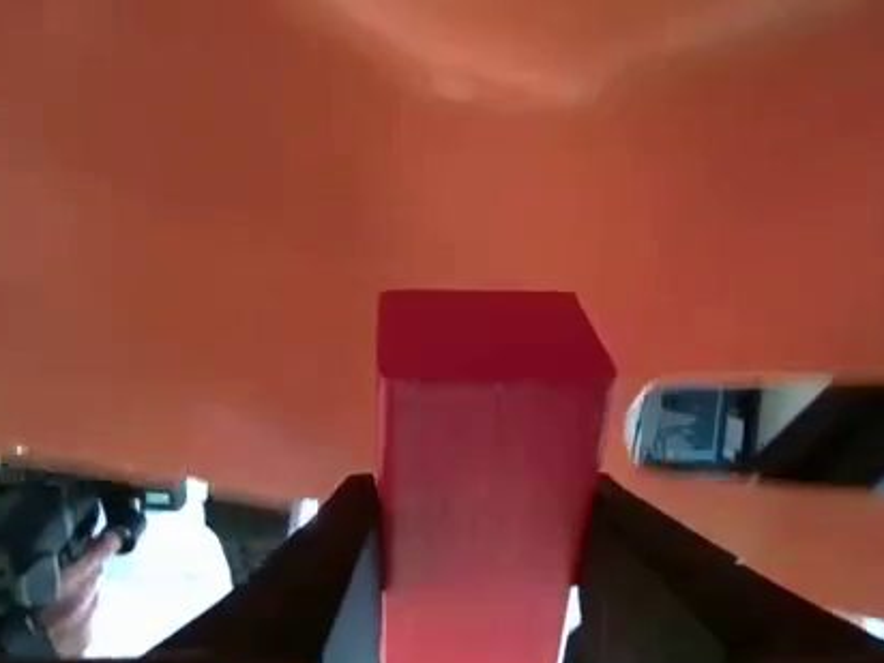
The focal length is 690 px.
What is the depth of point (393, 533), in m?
0.087
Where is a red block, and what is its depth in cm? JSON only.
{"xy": [494, 361], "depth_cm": 8.1}
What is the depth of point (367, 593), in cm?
7.5
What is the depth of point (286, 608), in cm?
6.4
